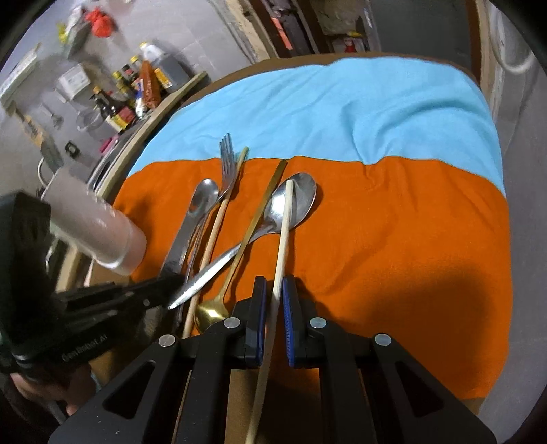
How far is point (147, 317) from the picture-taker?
133mm

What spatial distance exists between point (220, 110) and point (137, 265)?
21.5 centimetres

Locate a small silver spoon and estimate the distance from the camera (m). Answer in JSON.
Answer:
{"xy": [205, 196], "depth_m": 0.169}

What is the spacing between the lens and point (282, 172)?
0.529 ft

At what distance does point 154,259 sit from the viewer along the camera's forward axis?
0.590 ft

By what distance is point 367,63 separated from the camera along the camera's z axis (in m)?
0.15

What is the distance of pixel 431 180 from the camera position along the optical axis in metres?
0.11

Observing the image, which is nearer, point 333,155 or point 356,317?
point 356,317

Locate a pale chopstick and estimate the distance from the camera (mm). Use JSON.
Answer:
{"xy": [285, 219], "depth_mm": 131}

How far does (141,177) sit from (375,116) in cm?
30.8

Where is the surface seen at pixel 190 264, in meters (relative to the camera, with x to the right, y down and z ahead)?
(-0.062, 0.028, 0.151)

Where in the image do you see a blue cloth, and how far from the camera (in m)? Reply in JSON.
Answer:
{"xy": [325, 113], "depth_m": 0.163}

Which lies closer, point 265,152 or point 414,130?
point 414,130

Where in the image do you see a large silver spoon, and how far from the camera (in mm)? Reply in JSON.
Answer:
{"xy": [303, 195], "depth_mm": 134}

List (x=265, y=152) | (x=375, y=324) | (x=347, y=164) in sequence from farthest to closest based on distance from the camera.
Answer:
1. (x=265, y=152)
2. (x=347, y=164)
3. (x=375, y=324)

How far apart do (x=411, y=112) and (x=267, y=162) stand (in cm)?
13.5

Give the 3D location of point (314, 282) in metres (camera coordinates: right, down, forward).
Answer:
(0.024, 0.030, 0.114)

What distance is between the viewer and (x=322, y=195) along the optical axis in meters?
0.14

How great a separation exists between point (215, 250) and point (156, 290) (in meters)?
0.05

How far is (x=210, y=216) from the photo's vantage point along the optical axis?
6.60 inches

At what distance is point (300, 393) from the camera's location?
3.33 inches
